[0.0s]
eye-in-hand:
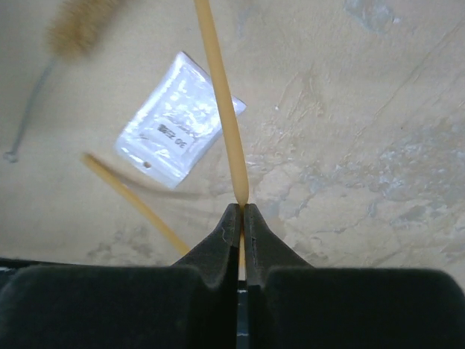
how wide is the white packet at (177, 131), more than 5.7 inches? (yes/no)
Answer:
No
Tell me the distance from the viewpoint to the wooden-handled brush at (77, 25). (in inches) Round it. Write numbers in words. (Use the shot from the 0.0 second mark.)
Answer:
Eight inches
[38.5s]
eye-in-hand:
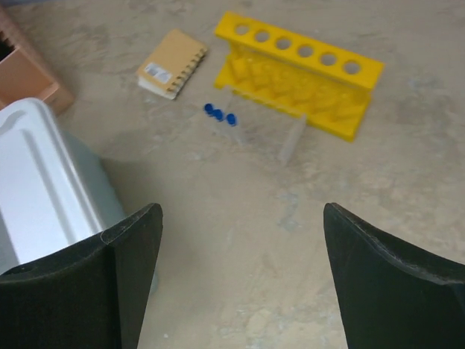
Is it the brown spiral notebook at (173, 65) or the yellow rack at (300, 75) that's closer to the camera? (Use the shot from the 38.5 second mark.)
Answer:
The yellow rack
